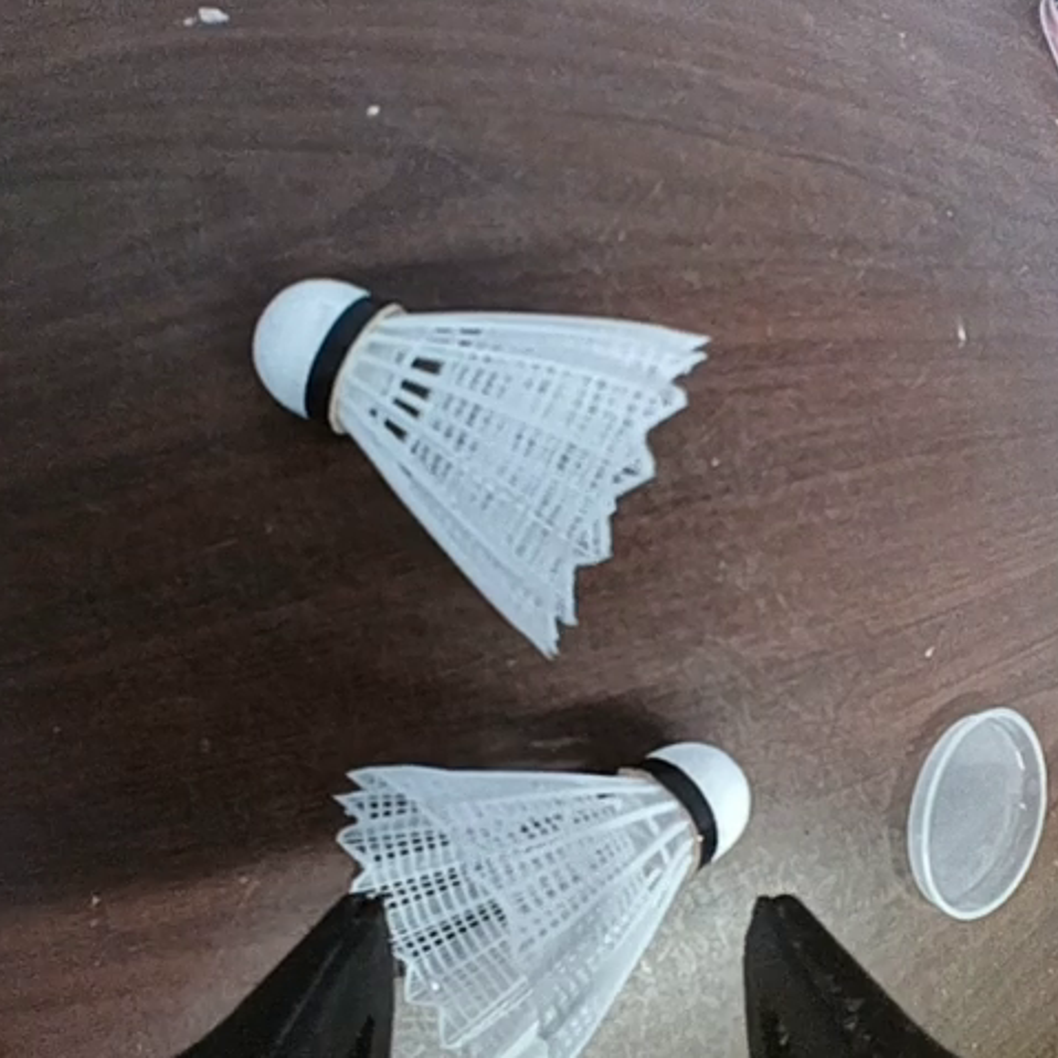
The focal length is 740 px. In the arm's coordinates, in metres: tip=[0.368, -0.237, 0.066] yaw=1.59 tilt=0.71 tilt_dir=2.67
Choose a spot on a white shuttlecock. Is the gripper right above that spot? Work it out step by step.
White shuttlecock: at (502, 422)
Where the gripper would land: (543, 913)
Error right in the image ≈ -0.007 m
Error up in the image ≈ 0.077 m
Image right, in the arm's axes = (cos(yaw), sin(yaw)) = (cos(1.59), sin(1.59)) = (-0.019, 1.000)
Image up, in the arm's axes = (-sin(yaw), cos(yaw)) = (-1.000, -0.019)
Move = error right * image right + error up * image up = -0.007 * (-0.019, 1.000) + 0.077 * (-1.000, -0.019) = (-0.077, -0.008) m
Goal = tip + move = (0.368, -0.237) + (-0.077, -0.008) = (0.291, -0.245) m
Distance to move = sqrt((-0.077)^2 + (-0.008)^2) = 0.077 m
Lined up (within 0.02 m)? 0.077 >= 0.02, so no
